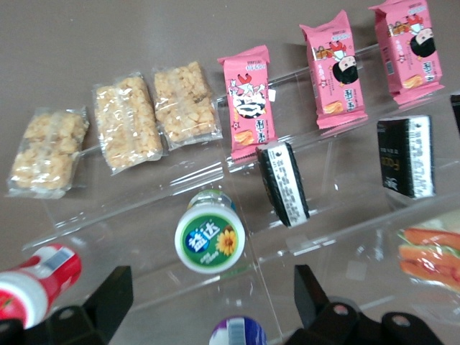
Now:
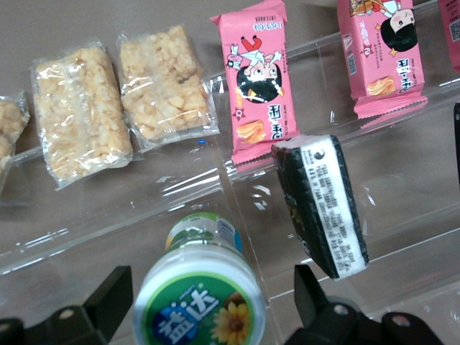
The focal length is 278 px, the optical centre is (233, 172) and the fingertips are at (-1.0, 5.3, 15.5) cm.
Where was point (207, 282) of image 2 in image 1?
[214, 219]
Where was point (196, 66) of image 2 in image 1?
[207, 91]
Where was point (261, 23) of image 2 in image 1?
[251, 65]
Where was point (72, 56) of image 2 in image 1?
[122, 83]
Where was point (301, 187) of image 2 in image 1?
[268, 172]
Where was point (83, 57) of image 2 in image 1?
[129, 84]
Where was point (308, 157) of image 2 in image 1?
[272, 154]
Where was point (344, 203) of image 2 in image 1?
[294, 182]
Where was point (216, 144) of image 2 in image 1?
[220, 145]
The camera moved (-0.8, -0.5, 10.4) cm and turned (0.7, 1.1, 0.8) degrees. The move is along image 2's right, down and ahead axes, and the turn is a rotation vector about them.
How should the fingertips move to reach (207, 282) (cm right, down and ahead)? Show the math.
In image 1: (214, 219)
Lens distortion: small
Without the rotation = (214, 219) rotated by (-0.7, -1.1, -0.8) degrees = (209, 223)
Parallax in y = 223 − 282 = -59 px
Pixels from centre = 223 − 172 = 51 px
Depth = (focal length × move down − pixels from centre × move ahead) / parallax = (278 × (-0.5) − 51 × 10.4) / (-59) = (-139 − 530.4) / (-59) = -669.4 / (-59) = 11.3 cm
Right of the camera = (x − centre x) × depth / focal length = (207 − 233) × 11.3 / 278 = -1.1 cm
Down from the camera = (y − centre y) × depth / focal length = (282 − 172) × 11.3 / 278 = 4.5 cm
Offset = (right, down, depth) − fingertips = (-1.1, 4.5, 11.3) − (-1.0, 5.3, 15.5) = (-0.1, -0.8, -4.2) cm
Between the fingers? maybe
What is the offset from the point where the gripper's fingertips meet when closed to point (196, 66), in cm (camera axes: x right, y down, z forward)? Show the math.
In image 1: (207, 91)
Lens distortion: small
Without the rotation = (207, 91) rotated by (-0.7, -1.1, -0.8) degrees = (201, 95)
Parallax in y = 95 − 66 = 29 px
Pixels from centre = 95 − 172 = -77 px
Depth = (focal length × move down − pixels from centre × move ahead) / parallax = (278 × (-0.5) − (-77) × 10.4) / 29 = (-139 − (-800.8)) / 29 = 661.8 / 29 = 22.8 cm
Right of the camera = (x − centre x) × depth / focal length = (196 − 233) × 22.8 / 278 = -3.0 cm
Down from the camera = (y − centre y) × depth / focal length = (66 − 172) × 22.8 / 278 = -8.7 cm
Offset = (right, down, depth) − fingertips = (-3.0, -8.7, 22.8) − (-1.0, 5.3, 15.5) = (-2.0, -14.0, 7.3) cm
Between the fingers? no
